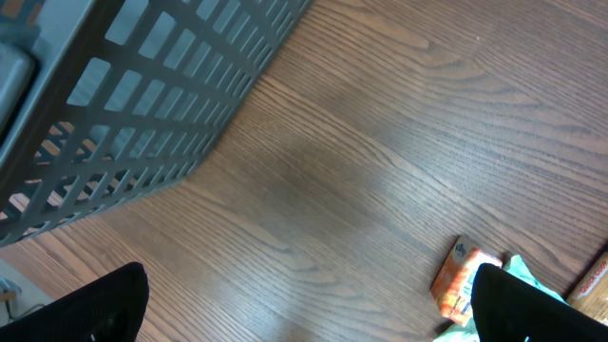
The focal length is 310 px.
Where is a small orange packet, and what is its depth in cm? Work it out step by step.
Location: (452, 284)
Edges: (442, 316), (480, 250)
Size in pixels = √((480 − 442)² + (316 − 250)²) = 76 px
Physical size ≈ 7.4 cm
Depth = focal length × physical size ÷ size in pixels = 310 × 7.4 ÷ 76 = 30.2 cm
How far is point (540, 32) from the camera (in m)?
0.319
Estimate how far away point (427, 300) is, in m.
0.349
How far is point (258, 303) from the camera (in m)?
0.385
